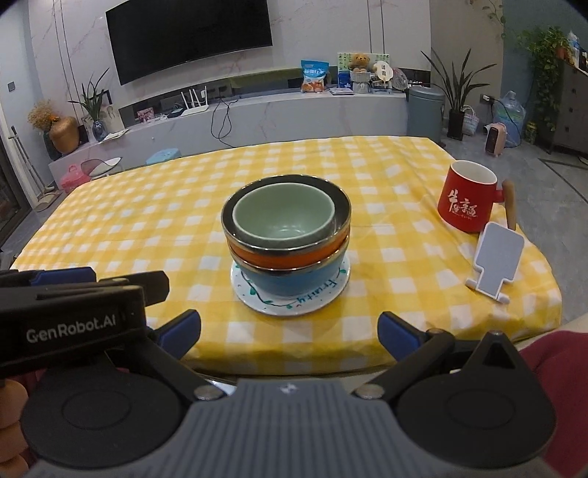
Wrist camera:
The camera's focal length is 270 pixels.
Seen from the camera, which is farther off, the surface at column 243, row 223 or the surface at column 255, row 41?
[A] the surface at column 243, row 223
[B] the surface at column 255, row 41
[B]
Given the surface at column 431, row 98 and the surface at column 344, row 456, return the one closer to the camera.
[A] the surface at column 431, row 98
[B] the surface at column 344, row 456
[B]
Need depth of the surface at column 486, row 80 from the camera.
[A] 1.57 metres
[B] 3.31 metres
[A]
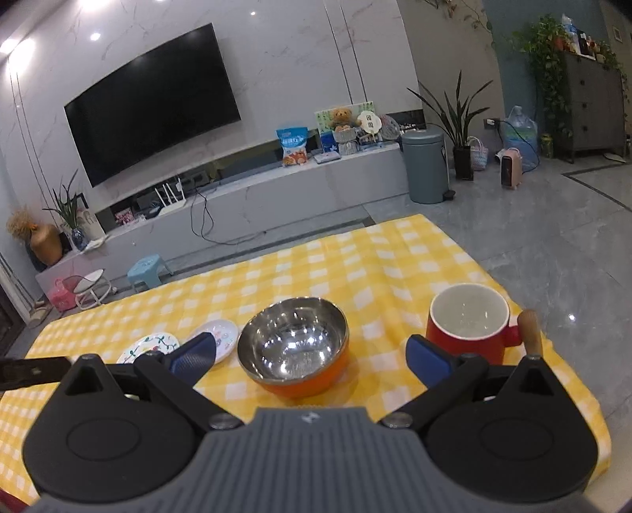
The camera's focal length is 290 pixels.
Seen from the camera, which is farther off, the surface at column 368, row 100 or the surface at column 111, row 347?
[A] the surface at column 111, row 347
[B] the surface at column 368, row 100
[B]
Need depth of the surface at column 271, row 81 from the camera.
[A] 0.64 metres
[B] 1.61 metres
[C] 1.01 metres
[B]
